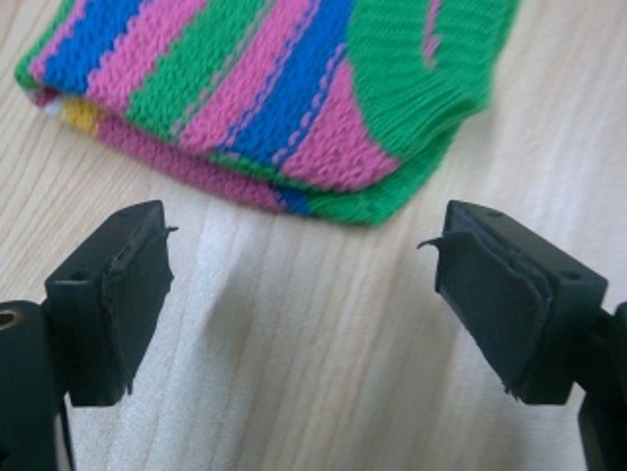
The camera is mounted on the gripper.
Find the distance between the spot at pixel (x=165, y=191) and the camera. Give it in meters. 0.128 m or so.
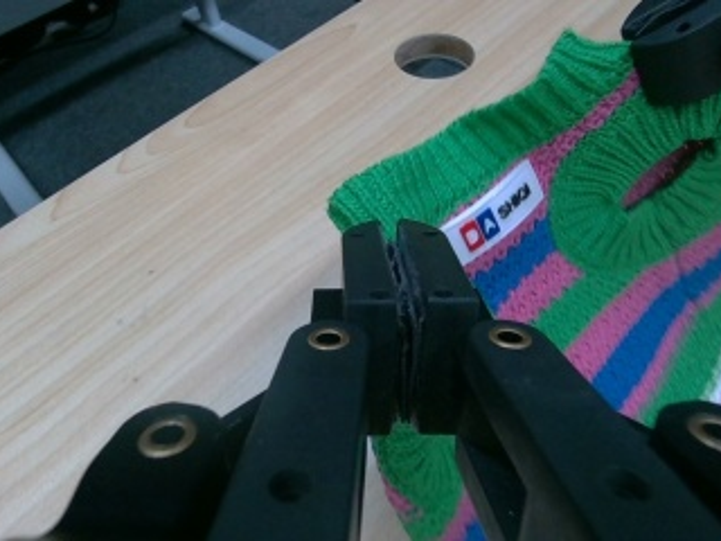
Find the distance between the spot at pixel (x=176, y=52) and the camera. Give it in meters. 1.475 m or so.
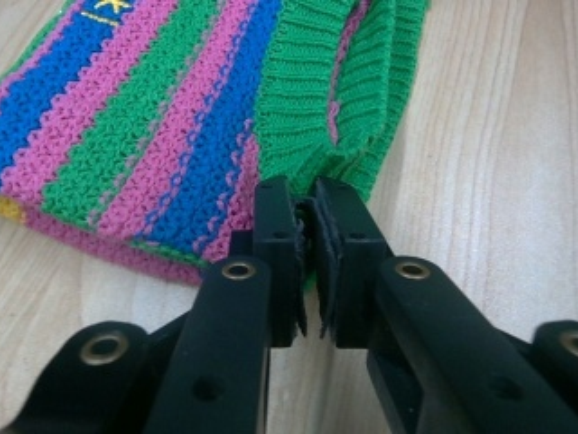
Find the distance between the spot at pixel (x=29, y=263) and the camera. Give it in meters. 0.124 m or so.
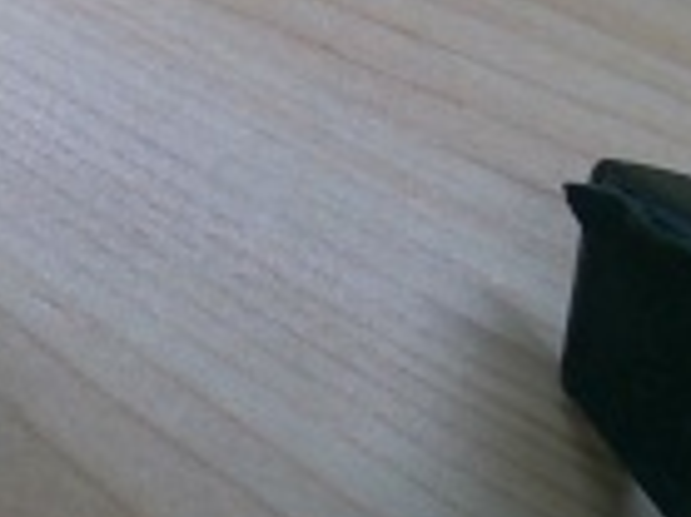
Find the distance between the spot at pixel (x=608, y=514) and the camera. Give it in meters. 0.123 m or so.
